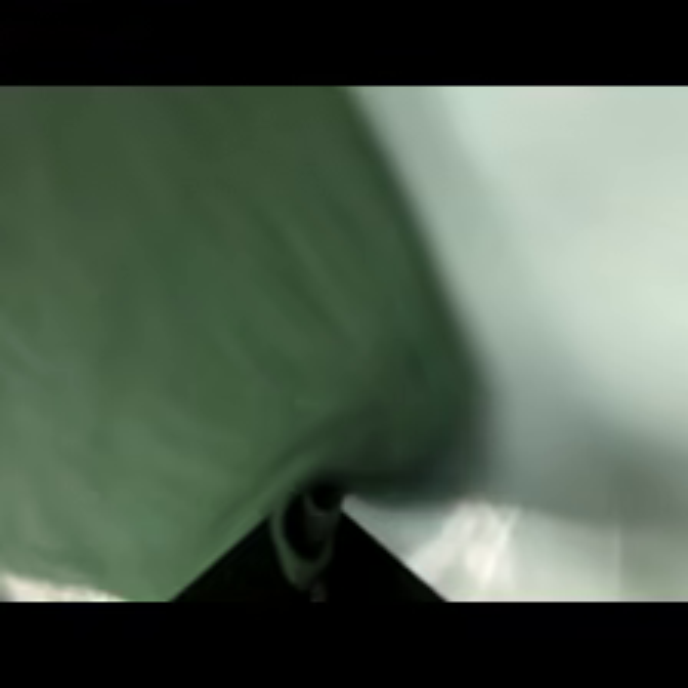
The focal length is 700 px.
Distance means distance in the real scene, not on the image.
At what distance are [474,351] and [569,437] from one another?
0.077ft

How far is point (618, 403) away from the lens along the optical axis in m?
0.120

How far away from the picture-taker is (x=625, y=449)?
0.408 ft

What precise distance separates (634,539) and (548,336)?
0.150 feet

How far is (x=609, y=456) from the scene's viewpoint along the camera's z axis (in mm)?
127

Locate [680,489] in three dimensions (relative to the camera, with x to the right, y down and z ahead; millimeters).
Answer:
(66, 19, 123)

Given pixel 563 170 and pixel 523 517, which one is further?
pixel 523 517

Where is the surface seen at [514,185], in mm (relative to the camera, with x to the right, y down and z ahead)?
(33, -30, 108)

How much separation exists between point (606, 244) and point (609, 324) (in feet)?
0.046

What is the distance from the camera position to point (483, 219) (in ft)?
0.378

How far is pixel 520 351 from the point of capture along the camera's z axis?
12.6 centimetres

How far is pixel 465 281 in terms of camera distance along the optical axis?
125 mm

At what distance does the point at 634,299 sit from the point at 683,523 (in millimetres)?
46

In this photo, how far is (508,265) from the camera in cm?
11.8

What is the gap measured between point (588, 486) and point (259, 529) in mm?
75

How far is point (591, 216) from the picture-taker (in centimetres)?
10.2

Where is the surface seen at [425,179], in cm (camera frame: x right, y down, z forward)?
(2.1, -3.4, 11.8)

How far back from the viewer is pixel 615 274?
4.20 inches
